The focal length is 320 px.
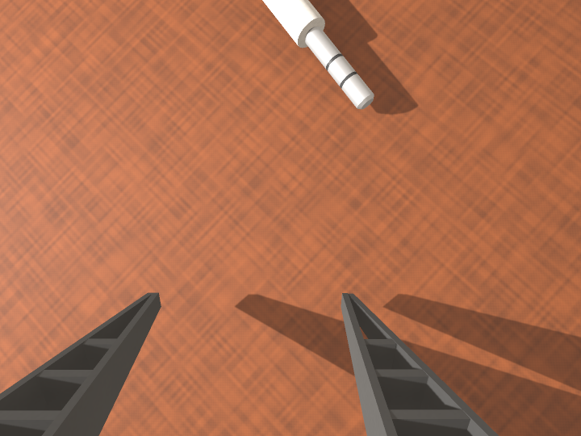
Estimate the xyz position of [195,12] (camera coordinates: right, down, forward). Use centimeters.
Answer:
(-3.4, -7.3, 11.4)

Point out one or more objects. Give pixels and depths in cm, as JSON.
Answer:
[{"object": "plug", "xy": [312, 35], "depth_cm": 10.1}]

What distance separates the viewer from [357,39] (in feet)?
0.355

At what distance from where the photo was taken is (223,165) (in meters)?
0.107

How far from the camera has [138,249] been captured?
10.6 centimetres

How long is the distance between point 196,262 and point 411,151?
77mm

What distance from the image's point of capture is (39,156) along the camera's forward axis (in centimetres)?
11.3

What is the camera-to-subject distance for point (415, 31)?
10.7 centimetres

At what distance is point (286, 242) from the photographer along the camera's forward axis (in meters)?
0.102

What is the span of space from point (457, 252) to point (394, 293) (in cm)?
2.3

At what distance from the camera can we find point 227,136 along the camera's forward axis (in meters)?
0.108

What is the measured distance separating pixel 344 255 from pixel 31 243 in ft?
0.343

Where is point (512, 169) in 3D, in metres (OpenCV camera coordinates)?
(0.068, -0.015, 0.099)

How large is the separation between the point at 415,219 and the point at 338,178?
2.7 cm

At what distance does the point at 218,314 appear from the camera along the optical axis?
10.1 centimetres
